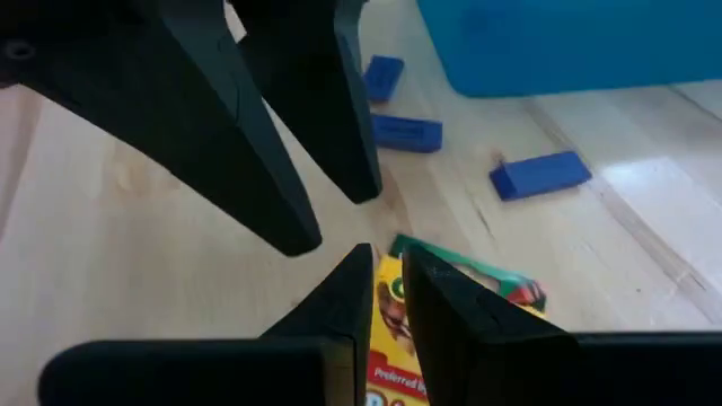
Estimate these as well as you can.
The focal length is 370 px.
**Question:** Estimate the camera's range to the point at [70, 309]. Reply in plain English.
**Answer:** Maybe 15.9 cm.

**Question:** Is the point at [352, 141] or the point at [100, 248] the nearer one? Reply in plain English.
**Answer:** It looks like the point at [352, 141] is nearer.

**Question:** which is nearer, the point at [630, 54] or the point at [709, 262]
Reply in plain English.
**Answer:** The point at [709, 262] is closest.

**Question:** Please give distance of the point at [352, 141] from the point at [373, 340]. Reply in plain English.
**Answer:** It's about 7.6 cm.

**Question:** Camera distance of the point at [373, 340]? Reply in plain English.
**Answer:** Maybe 14.0 cm.

**Question:** I'd like to know the distance between the point at [100, 248] and the point at [630, 54]. Reply in plain English.
**Answer:** approx 30.9 cm

**Question:** The point at [299, 35] — depth? Reply in plain English.
**Answer:** Depth: 11.8 cm.

